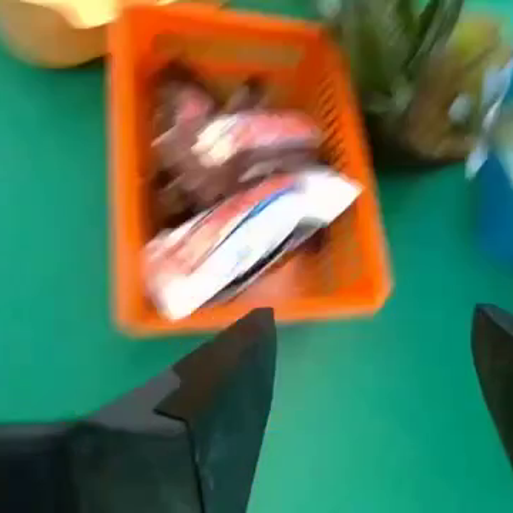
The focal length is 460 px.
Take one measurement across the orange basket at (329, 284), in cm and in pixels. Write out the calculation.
Real span ≈ 11.4 cm
Edge pixels: (111, 173), (367, 156)
Span in the image = √((367 − 111)² + (173 − 156)²) = 257 px
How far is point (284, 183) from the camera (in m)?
0.212
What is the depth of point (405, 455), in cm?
25.0
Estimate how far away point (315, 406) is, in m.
0.241
